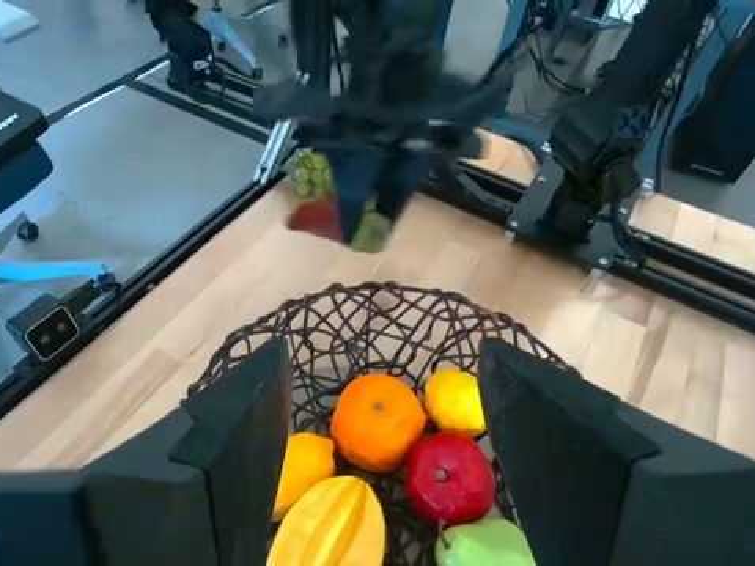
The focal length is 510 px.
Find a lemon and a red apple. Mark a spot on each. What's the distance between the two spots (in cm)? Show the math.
Lemon: pixel (455, 409), depth ≈ 40.9 cm
Red apple: pixel (452, 477), depth ≈ 36.2 cm
Gap in the image plane ≈ 3.9 cm
Depth gap = 40.9 - 36.2 = 4.7 cm
Total distance = √(gap in the image plane² + depth gap²) = √(3.9² + 4.7²) = 6.1 cm
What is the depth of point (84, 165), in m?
2.065
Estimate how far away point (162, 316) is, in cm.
53.8
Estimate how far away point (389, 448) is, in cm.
38.5
